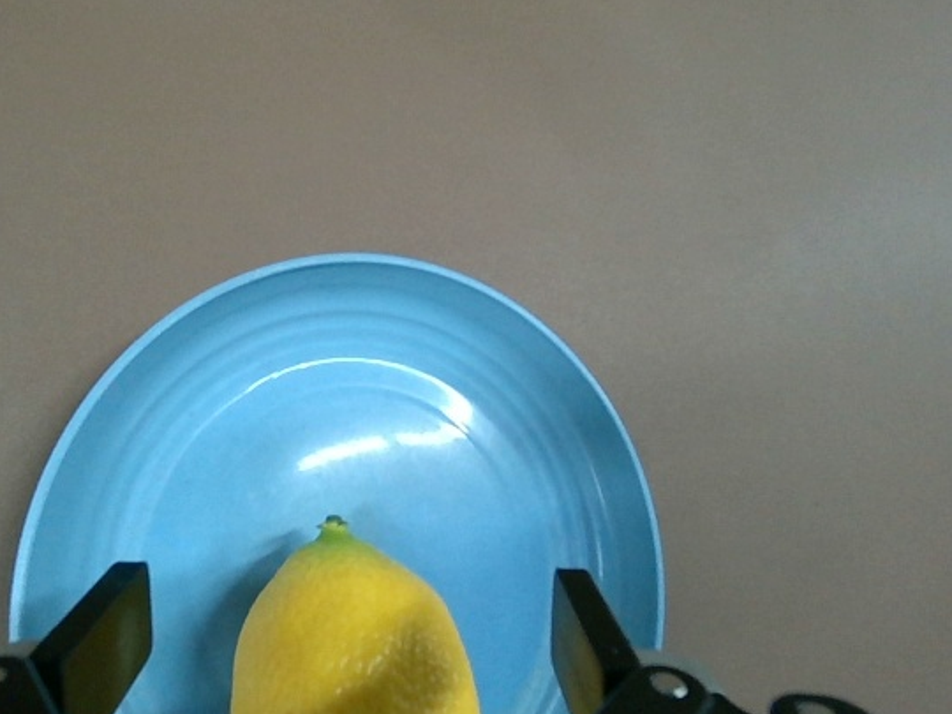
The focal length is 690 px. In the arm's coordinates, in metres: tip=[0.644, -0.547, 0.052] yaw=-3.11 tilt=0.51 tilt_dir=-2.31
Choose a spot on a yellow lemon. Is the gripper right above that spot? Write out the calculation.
Yellow lemon: at (355, 653)
Spot straight below the gripper: (352, 600)
Offset right in the image ≈ -0.004 m
Offset up in the image ≈ -0.010 m
Image right, in the arm's axes = (cos(yaw), sin(yaw)) = (cos(-3.11), sin(-3.11)) = (-1.000, -0.032)
Image up, in the arm's axes = (-sin(yaw), cos(yaw)) = (0.032, -1.000)
Move = offset right × image right + offset up × image up = -0.004 × (-1.000, -0.032) + (-0.010) × (0.032, -1.000) = (0.004, 0.010) m
New position = tip + move = (0.644, -0.547) + (0.004, 0.010) = (0.648, -0.537) m
Length of the move = √(0.004² + 0.010²) = 0.011 m
Lined up (within 0.02 m)? 0.011 < 0.02, so yes
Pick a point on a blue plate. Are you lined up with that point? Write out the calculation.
Blue plate: at (196, 423)
Spot straight below the gripper: (352, 600)
Offset right in the image ≈ -0.035 m
Offset up in the image ≈ 0.048 m
Image right, in the arm's axes = (cos(yaw), sin(yaw)) = (cos(-3.11), sin(-3.11)) = (-1.000, -0.032)
Image up, in the arm's axes = (-sin(yaw), cos(yaw)) = (0.032, -1.000)
Move = offset right × image right + offset up × image up = -0.035 × (-1.000, -0.032) + 0.048 × (0.032, -1.000) = (0.037, -0.047) m
New position = tip + move = (0.644, -0.547) + (0.037, -0.047) = (0.681, -0.594) m
Length of the move = √(0.037² + (-0.047)²) = 0.060 m
Lined up (within 0.02 m)? 0.060 ≥ 0.02, so no
